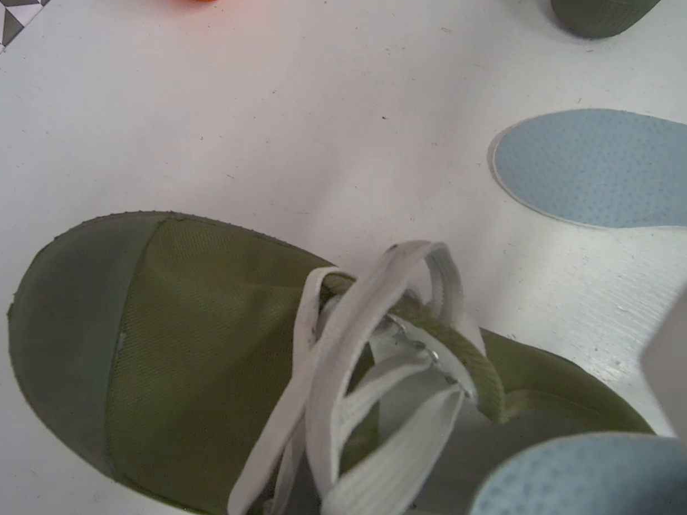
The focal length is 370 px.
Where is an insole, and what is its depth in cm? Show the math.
Pixel: (608, 169)
Opposite edges: (628, 227), (644, 116)
Size in pixels = sqrt((644 - 628)^2 + (227 - 116)^2) = 112 px
Actual size ≈ 7.1 cm
Distance = focal length * actual size / size in pixels = 370 * 7.1 / 112 = 23.5 cm
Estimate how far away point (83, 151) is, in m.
0.28
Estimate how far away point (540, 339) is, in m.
0.22
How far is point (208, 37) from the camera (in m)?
0.30
